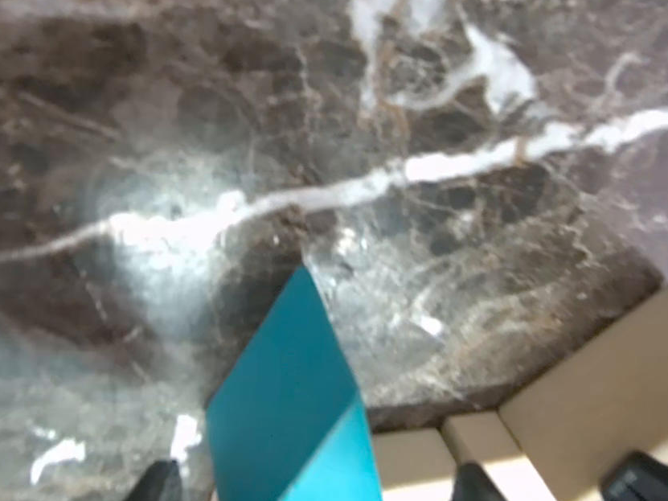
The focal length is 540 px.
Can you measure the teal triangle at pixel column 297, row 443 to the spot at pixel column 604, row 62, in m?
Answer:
0.083 meters
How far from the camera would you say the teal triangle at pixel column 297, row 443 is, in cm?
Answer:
Roughly 8.9 centimeters from the viewpoint.
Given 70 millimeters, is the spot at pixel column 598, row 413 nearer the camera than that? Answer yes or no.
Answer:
No.
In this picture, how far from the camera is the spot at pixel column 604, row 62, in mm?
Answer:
98 millimeters, roughly.
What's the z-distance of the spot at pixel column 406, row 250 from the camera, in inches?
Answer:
About 4.3 inches.
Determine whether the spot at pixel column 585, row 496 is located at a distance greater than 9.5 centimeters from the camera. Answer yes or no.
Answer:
Yes.
